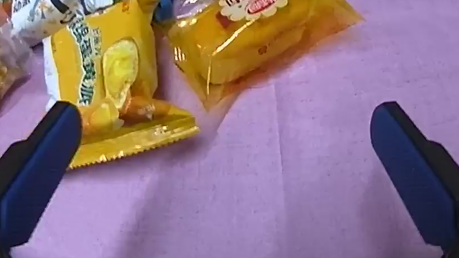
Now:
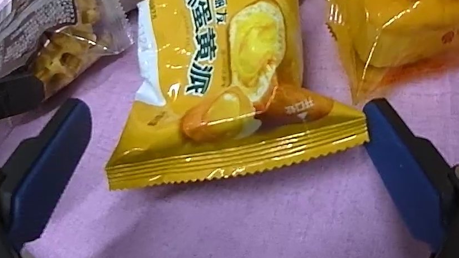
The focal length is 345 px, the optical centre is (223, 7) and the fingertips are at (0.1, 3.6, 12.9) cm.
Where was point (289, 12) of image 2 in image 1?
[143, 45]
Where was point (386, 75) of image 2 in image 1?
[224, 88]
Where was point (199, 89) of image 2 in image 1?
[86, 101]
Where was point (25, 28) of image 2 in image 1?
out of view
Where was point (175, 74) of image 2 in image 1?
[71, 91]
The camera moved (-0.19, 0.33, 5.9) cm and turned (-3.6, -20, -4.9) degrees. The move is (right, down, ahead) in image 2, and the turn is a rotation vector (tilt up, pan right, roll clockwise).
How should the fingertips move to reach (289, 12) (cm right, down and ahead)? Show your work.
In image 1: (143, 45)
Lens distortion: too large to triangulate
Depth by eye: about 11.4 cm
Right of the camera = (x - centre x) * depth / focal length = (289 - 223) * 11.4 / 345 = 2.2 cm
Down from the camera = (y - centre y) * depth / focal length = (12 - 7) * 11.4 / 345 = 0.2 cm
Offset = (right, down, depth) - fingertips = (2.2, 0.2, 11.4) - (0.1, 3.6, 12.9) = (2.1, -3.4, -1.5) cm
Is that point where the fingertips would close? no
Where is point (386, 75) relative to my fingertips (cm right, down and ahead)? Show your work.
In image 1: (224, 88)
Lens distortion: too large to triangulate
Depth by eye: about 12.0 cm
Right of the camera: about 6.2 cm
Down from the camera: about 2.6 cm
Offset = (right, down, depth) - fingertips = (6.2, 2.6, 12.0) - (0.1, 3.6, 12.9) = (6.1, -1.0, -0.9) cm
Is that point where the fingertips would close? no
